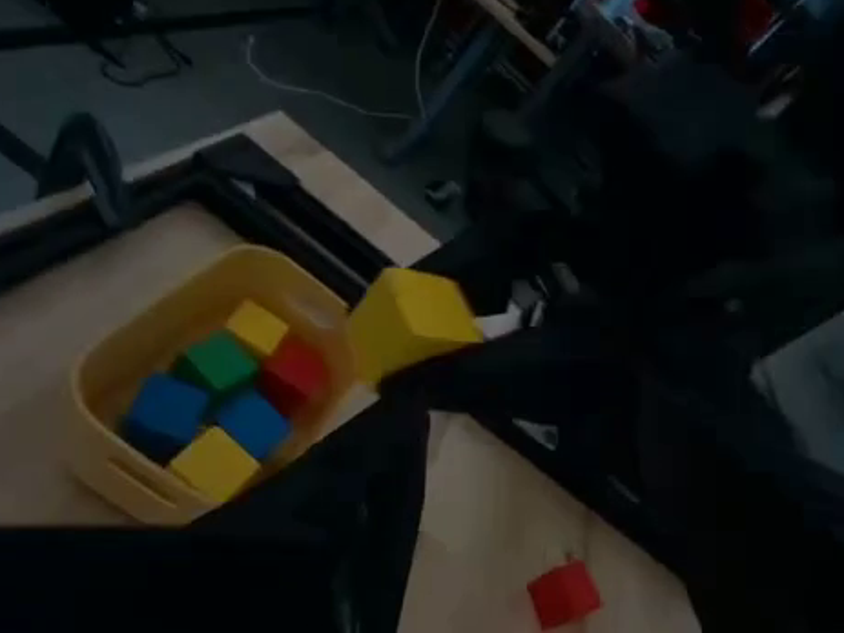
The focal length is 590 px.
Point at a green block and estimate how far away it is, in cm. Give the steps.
Pixel: (217, 365)
Endpoints: (194, 346), (237, 390)
Apparent size = sqrt((237 - 194)^2 + (390 - 346)^2) = 62 px
True size: about 3.2 cm
Distance = focal length * true size / apparent size = 590 * 3.2 / 62 = 30.5 cm
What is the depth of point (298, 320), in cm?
36.6
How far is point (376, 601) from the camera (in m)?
0.073
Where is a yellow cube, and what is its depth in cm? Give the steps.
Pixel: (412, 320)
Endpoints: (351, 339), (460, 294)
Apparent size = sqrt((460 - 351)^2 + (339 - 294)^2) = 118 px
True size: about 4.0 cm
Distance = focal length * true size / apparent size = 590 * 4.0 / 118 = 20.0 cm
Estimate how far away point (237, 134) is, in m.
0.477
